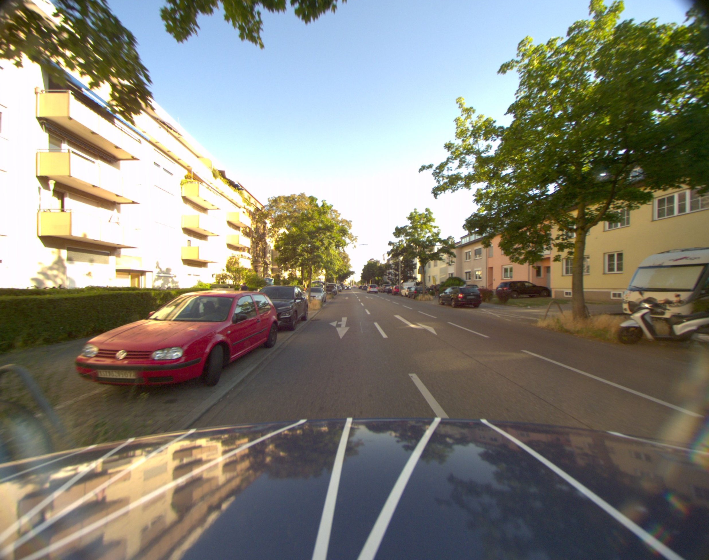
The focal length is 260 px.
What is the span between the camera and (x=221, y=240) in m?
29.2

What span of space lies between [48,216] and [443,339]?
1765cm

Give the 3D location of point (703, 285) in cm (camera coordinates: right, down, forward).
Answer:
(1163, 18, 893)

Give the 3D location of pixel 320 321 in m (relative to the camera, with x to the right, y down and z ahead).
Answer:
(-1.62, 1.96, 12.11)

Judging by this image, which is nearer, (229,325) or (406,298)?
(229,325)

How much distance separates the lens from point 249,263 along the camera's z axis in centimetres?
3359

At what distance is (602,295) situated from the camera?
64.1 ft

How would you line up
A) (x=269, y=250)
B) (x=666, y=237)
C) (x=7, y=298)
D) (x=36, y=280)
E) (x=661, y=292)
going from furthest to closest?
(x=269, y=250), (x=666, y=237), (x=36, y=280), (x=661, y=292), (x=7, y=298)

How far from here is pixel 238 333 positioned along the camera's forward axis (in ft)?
15.6

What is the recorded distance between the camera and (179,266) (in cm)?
2184

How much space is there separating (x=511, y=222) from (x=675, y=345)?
21.6 ft

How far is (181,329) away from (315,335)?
16.1 feet

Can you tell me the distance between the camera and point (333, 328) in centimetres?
1002

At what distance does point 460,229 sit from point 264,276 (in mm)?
34922

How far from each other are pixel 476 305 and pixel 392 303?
7616mm

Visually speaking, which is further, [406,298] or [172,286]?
[406,298]

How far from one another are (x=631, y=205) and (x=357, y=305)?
1508 cm

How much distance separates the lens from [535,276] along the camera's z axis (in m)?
26.7

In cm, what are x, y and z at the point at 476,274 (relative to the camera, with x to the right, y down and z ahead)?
(1797, -83, 3910)

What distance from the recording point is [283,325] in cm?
823

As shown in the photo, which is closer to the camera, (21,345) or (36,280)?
(21,345)

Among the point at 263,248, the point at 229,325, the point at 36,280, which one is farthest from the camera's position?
the point at 263,248

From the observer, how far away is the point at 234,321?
535 cm
